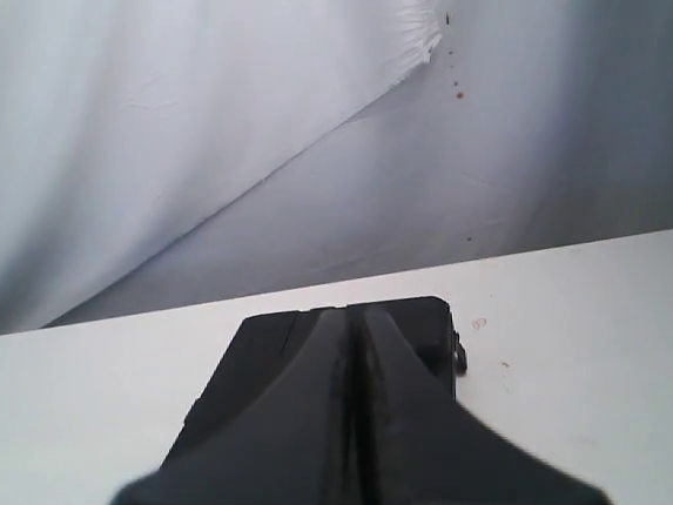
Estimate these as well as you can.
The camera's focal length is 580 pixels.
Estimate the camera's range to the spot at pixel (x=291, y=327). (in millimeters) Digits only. 571
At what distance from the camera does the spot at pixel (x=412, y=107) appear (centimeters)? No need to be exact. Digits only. 91
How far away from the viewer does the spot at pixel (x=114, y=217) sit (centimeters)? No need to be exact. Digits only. 102
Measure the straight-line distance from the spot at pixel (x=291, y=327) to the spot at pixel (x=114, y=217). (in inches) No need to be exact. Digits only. 23
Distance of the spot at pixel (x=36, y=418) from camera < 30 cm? No
